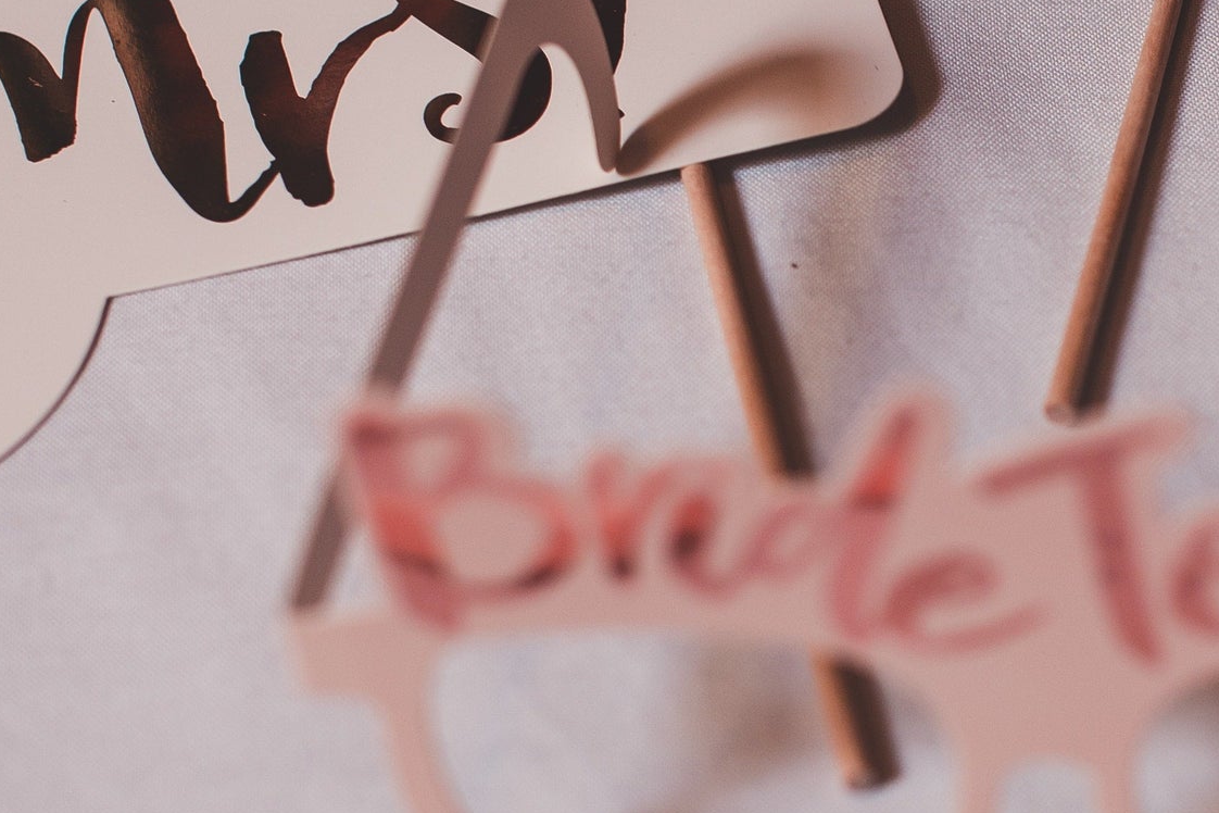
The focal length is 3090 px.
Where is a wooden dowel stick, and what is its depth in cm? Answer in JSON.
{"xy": [778, 454], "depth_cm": 35.0}
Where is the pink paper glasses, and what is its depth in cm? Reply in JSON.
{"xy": [1060, 575], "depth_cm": 28.3}
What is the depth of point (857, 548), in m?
0.282
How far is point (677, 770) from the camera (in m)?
0.328
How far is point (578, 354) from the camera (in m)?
0.364
